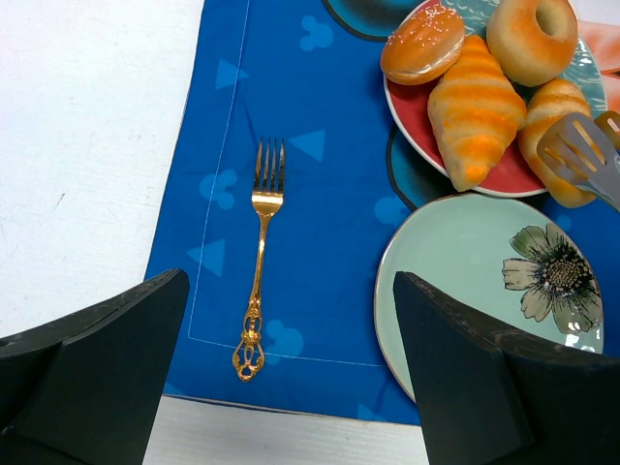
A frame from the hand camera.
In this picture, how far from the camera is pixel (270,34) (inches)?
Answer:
Roughly 14.6 in from the viewpoint.
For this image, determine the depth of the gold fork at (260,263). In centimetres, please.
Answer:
I'd estimate 32.7 cm.
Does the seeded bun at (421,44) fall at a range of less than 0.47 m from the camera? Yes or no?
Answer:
Yes
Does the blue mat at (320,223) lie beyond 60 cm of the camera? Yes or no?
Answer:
No
